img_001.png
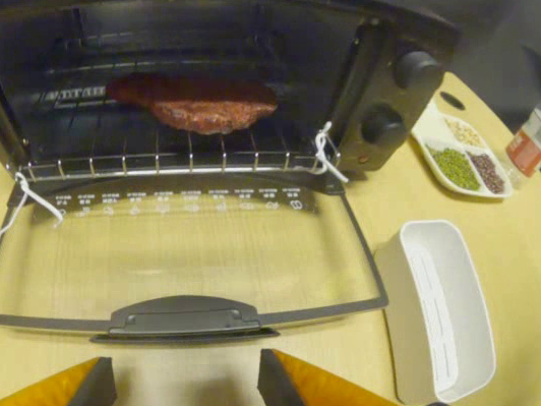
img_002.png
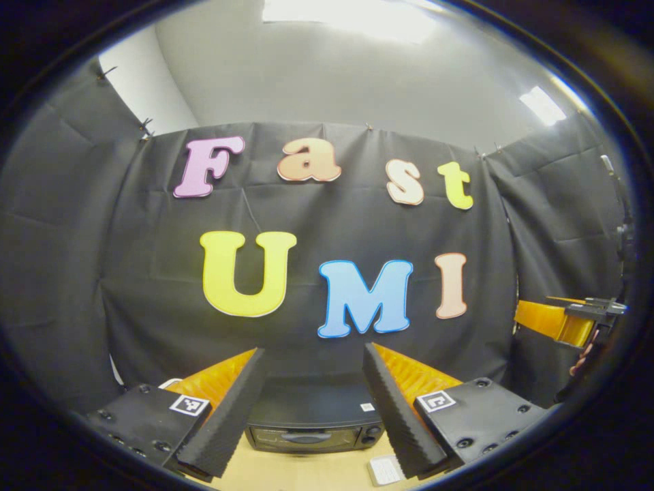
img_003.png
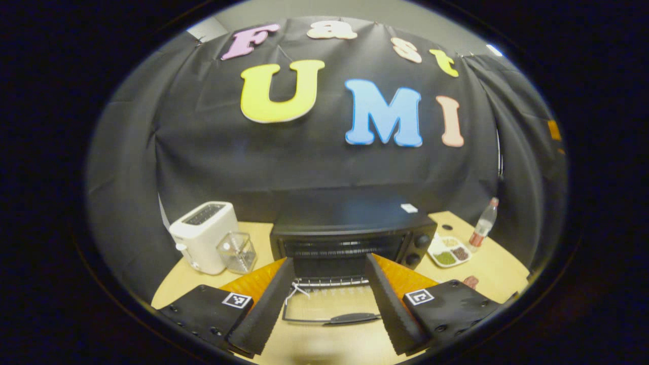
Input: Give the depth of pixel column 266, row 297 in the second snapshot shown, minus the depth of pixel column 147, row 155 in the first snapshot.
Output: 44.6cm.
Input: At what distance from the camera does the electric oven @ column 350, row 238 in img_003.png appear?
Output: Roughly 27.3cm.
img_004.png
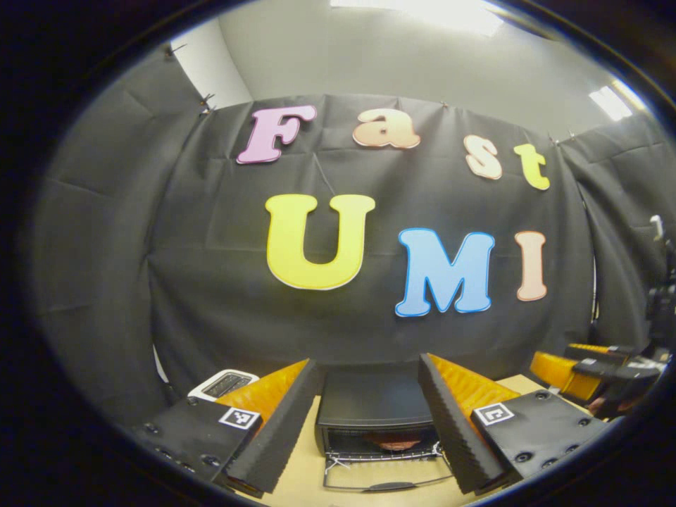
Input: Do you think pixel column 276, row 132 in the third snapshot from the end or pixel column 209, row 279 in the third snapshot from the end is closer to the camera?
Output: Pixel column 209, row 279 in the third snapshot from the end.
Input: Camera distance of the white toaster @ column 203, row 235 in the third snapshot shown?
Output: Roughly 28.6cm.
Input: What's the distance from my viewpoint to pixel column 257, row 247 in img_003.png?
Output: Roughly 48.3cm.
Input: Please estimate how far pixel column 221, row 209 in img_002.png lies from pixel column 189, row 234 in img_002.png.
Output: Roughly 15.6cm.
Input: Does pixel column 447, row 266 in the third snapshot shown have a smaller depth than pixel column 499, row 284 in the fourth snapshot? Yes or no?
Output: Yes.
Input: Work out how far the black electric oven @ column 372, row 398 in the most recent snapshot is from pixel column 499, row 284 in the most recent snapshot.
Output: Roughly 58.4cm.
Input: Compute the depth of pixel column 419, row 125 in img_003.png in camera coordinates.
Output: Roughly 53.8cm.
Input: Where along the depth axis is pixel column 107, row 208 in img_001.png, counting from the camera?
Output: Roughly 23.3cm.
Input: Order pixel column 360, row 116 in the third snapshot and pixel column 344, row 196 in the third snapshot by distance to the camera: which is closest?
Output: Pixel column 344, row 196 in the third snapshot.
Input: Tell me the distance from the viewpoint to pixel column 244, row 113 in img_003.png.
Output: Roughly 48.1cm.
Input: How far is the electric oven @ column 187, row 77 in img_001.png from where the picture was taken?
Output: Roughly 22.6cm.
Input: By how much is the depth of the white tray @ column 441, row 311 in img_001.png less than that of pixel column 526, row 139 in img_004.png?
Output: 46.4cm.
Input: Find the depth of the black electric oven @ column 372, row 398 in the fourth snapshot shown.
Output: Roughly 39.6cm.
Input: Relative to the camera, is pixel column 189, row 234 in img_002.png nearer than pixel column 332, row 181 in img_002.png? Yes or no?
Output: Yes.
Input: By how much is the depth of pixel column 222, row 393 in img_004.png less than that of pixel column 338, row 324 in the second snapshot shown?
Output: 29.7cm.
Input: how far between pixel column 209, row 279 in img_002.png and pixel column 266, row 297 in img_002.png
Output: Roughly 20.8cm.
